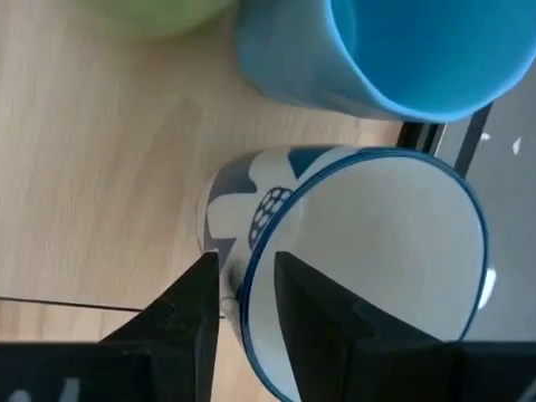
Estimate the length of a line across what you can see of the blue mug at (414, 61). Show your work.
True size ≈ 11.8 cm
Edges: (238, 61), (533, 61)
Size in pixels = 533 - 238 = 295 px
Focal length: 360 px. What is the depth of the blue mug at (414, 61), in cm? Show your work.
Distance from the camera = focal length * true size / size in pixels = 360 * 11.8 / 295 = 14.4 cm
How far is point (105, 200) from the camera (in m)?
0.189
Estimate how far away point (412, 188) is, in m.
0.121
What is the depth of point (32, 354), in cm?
3.4
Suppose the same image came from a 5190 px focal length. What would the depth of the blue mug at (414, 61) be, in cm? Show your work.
Distance from the camera = focal length * true size / size in pixels = 5190 * 11.8 / 295 = 207.6 cm
